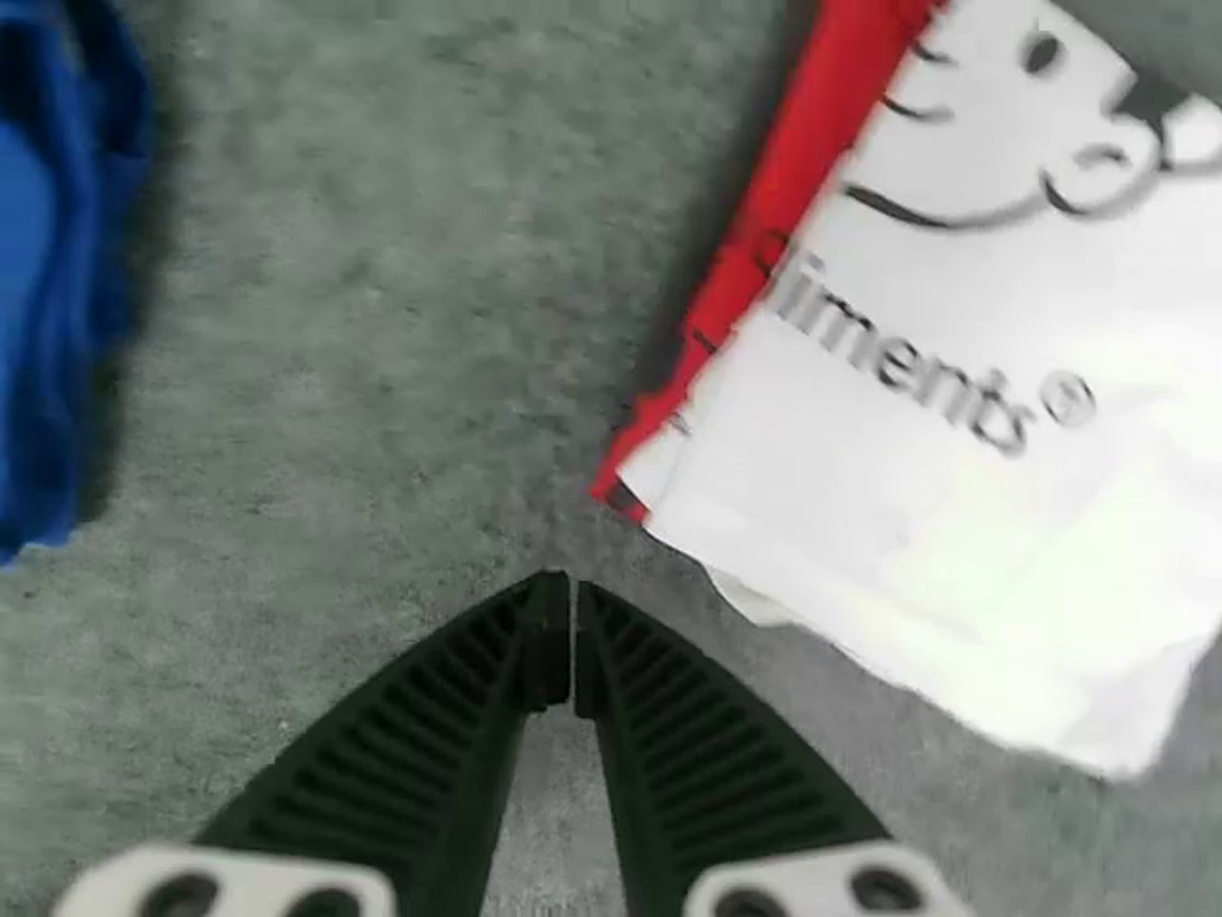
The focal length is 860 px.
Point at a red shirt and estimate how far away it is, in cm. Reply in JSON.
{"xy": [764, 251], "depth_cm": 23.1}
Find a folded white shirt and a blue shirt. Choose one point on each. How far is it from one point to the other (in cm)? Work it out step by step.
Folded white shirt: at (936, 419), depth ≈ 22.3 cm
Blue shirt: at (48, 285), depth ≈ 22.1 cm
Offset in the image plane ≈ 23.1 cm
Depth offset = 22.3 - 22.1 = 0.2 cm
Total distance = sqrt(offset in the image plane^2 + depth offset^2) = sqrt(23.1^2 + 0.2^2) = 23.1 cm
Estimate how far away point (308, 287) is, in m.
0.246
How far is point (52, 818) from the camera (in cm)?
26.2
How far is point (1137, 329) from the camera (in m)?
0.217
